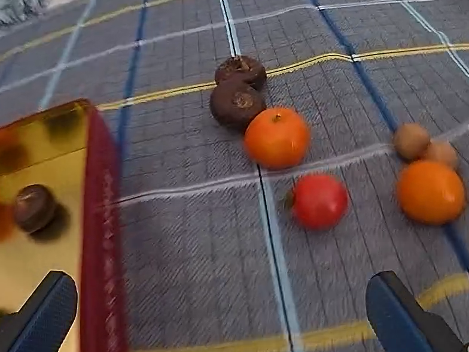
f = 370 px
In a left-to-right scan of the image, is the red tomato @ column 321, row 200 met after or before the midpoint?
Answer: after
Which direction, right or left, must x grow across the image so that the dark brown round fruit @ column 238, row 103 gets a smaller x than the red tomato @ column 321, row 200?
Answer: right
